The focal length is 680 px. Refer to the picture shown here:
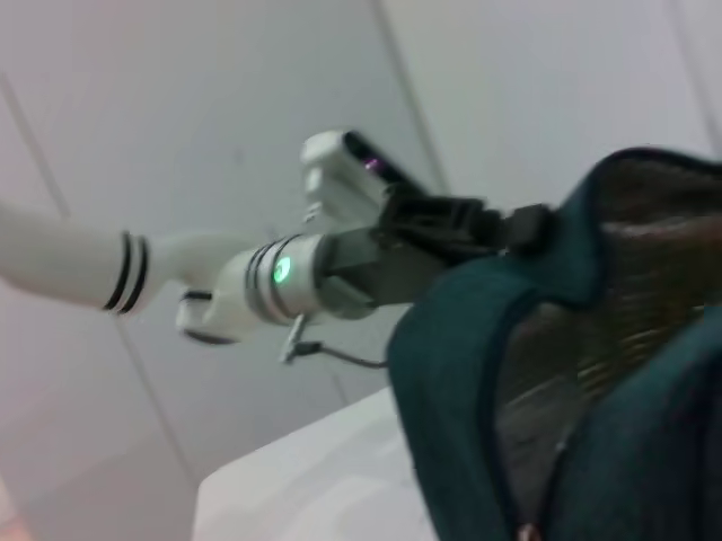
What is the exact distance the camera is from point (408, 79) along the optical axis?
4.132 ft

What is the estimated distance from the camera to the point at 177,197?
4.150 feet

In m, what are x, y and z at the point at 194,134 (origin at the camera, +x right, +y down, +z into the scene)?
(-0.319, -0.253, 1.256)

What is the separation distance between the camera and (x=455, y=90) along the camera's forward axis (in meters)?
1.084

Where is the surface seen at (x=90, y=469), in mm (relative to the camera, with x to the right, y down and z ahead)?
(-521, 369, 1293)

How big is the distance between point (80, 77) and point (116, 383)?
55.8 centimetres

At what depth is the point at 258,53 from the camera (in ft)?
4.121

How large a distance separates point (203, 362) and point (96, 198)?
0.357m

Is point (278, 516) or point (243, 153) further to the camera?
point (243, 153)

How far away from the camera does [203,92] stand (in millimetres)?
1250

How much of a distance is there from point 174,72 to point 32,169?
12.00 inches

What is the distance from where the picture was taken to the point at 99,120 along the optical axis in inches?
48.44

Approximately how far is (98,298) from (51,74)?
0.866 metres

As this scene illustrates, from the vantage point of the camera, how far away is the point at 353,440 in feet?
1.966

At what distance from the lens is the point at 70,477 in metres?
1.289

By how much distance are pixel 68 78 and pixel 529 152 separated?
820 mm

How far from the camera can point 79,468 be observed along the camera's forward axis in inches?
50.76

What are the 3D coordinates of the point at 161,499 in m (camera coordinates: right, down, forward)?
(-0.396, 0.436, 1.319)

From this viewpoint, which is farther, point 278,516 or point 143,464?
point 143,464

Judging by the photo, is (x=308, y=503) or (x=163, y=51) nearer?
(x=308, y=503)

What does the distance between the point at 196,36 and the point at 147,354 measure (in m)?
0.589
